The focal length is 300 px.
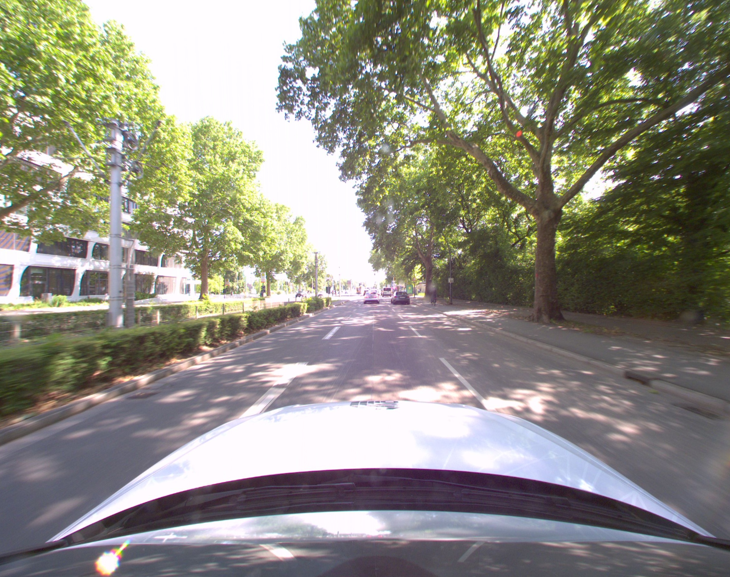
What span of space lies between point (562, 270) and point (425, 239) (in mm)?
24565

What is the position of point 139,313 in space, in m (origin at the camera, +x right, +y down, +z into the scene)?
(-7.96, 0.86, 10.57)

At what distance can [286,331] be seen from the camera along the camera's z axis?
12122 mm

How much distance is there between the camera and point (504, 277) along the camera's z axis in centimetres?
2291

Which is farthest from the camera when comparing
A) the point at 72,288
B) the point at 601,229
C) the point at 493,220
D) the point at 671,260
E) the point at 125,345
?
the point at 72,288

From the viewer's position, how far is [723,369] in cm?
499

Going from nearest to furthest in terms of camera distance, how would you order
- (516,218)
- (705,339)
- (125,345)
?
(125,345) < (705,339) < (516,218)

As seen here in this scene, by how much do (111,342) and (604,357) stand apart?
9553 mm

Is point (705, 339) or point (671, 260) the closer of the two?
point (705, 339)

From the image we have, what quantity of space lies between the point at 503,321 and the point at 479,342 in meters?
5.31

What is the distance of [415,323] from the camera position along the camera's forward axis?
13698 millimetres

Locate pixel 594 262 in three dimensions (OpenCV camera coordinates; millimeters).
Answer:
(10586, -1190, 13458)

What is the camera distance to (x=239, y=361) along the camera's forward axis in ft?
22.5

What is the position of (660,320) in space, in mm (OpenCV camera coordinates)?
(10799, 1161, 10632)

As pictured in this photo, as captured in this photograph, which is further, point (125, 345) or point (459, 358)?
point (459, 358)

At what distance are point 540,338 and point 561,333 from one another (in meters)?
1.09

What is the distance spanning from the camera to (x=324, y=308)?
25900mm

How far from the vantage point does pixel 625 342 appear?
24.1 ft

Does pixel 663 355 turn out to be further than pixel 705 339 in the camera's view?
No

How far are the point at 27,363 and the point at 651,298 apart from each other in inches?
670

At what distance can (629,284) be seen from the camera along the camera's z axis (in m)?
11.6

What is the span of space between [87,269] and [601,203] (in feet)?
163

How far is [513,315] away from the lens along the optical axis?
1573 cm
